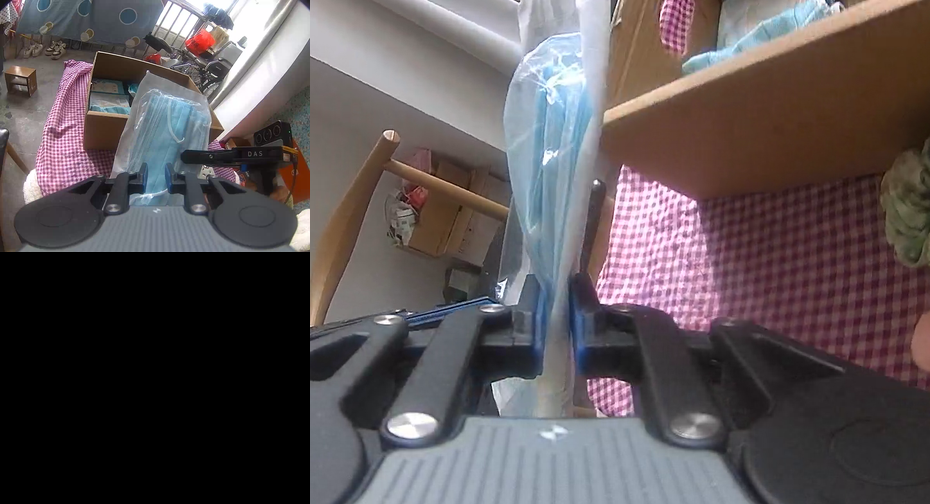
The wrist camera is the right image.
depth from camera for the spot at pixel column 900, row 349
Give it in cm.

About 21.2 cm.

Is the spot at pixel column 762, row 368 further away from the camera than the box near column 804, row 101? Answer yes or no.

no

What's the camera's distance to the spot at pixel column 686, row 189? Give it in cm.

36.3 cm or so.

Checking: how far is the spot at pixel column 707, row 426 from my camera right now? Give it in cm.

I'd estimate 6.2 cm.

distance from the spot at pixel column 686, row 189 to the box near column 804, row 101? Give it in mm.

I get 161 mm.

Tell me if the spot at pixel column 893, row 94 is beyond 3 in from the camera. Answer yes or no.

yes

